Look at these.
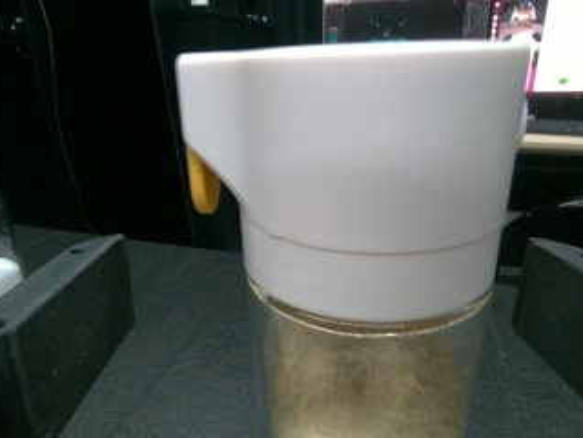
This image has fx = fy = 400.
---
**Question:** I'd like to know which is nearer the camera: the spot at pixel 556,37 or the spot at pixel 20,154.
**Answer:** The spot at pixel 20,154.

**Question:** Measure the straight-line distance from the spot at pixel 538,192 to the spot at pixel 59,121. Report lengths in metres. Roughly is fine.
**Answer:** 1.8 m.

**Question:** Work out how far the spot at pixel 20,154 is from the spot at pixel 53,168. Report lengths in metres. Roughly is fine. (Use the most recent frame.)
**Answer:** 0.1 m.

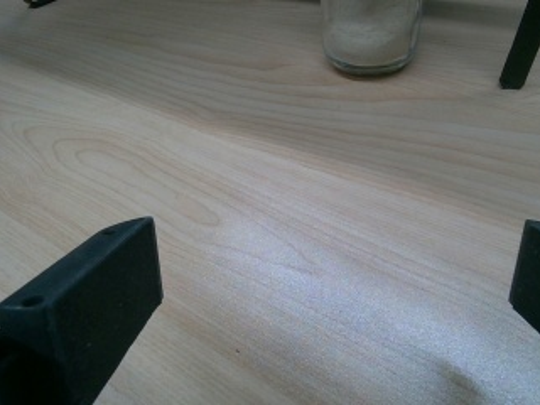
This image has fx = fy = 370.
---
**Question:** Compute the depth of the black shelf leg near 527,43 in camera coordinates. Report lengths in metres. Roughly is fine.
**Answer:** 0.3 m.

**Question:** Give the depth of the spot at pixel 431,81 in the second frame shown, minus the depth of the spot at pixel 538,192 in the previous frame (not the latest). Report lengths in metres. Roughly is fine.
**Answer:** -1.3 m.

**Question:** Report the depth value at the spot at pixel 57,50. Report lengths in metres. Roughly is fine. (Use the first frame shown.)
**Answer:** 1.1 m.

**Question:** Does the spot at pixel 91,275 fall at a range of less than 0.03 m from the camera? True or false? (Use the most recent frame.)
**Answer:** False.

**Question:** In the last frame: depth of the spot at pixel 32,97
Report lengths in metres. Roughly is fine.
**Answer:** 0.4 m.

